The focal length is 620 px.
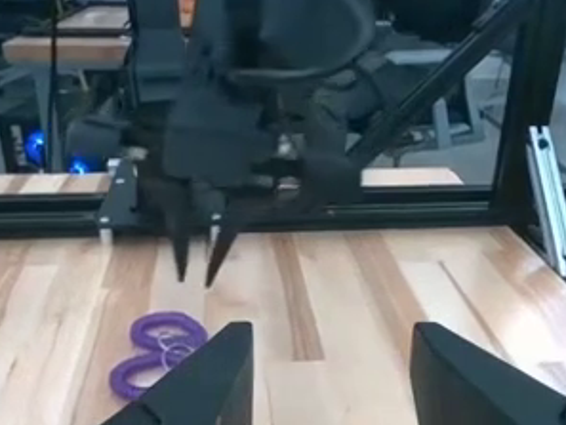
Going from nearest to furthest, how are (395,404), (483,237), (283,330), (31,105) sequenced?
(395,404), (283,330), (483,237), (31,105)

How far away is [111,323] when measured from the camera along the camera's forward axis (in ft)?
1.56

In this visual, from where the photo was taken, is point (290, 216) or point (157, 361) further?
point (290, 216)

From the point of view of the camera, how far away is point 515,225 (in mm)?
651

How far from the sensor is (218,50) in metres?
0.32

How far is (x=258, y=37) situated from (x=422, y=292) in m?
0.30

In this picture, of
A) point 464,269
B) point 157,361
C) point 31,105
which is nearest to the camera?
point 157,361

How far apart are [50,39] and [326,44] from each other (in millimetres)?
1712

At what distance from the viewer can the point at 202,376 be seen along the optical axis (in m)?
0.08

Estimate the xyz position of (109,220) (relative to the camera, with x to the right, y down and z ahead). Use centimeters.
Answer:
(-16.9, 0.8, 60.1)

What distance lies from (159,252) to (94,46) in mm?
1322

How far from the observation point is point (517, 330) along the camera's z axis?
0.47 metres

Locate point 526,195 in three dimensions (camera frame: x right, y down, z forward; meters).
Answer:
(0.251, -0.017, 0.638)

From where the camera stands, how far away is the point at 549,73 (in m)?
0.60

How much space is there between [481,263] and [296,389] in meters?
0.25

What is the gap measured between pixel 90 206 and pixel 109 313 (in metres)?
0.19

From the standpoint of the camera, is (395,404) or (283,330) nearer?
(395,404)

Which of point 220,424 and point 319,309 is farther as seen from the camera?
point 319,309

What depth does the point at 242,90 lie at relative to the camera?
32.3 centimetres

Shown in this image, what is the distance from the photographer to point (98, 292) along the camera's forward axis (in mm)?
515

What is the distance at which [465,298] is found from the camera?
51.9 centimetres

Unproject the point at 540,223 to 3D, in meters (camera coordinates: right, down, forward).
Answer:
(0.266, 0.012, 0.639)

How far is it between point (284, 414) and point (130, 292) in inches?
7.82
